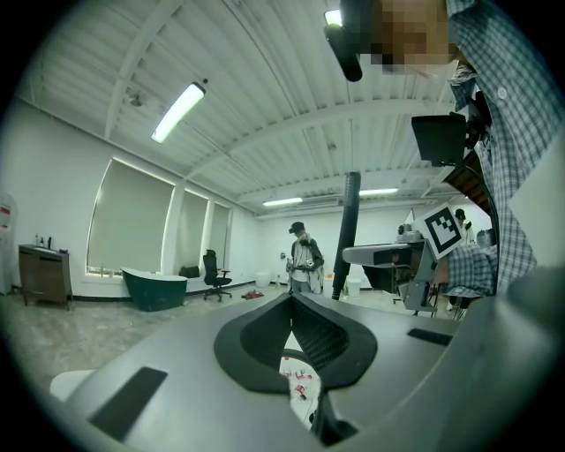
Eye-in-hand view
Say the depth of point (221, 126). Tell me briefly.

1.73m from the camera.

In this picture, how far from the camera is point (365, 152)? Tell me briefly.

Somewhere near 2.19m.

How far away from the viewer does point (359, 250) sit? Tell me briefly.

I'd estimate 0.20m.

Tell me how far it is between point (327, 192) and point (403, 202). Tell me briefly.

My estimate is 2.44m.

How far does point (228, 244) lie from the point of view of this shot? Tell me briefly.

That's 4.14m.

